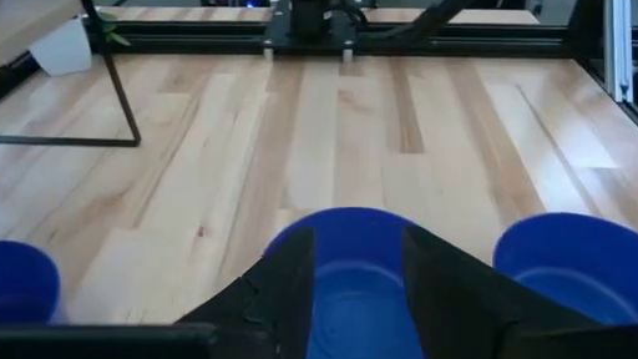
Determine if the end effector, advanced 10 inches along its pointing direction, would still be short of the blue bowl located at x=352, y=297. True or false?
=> False.
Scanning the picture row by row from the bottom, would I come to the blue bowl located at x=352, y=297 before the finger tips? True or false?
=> True.
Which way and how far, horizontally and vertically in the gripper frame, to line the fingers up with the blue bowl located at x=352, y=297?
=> Right by 0.3 inches, down by 4.6 inches.
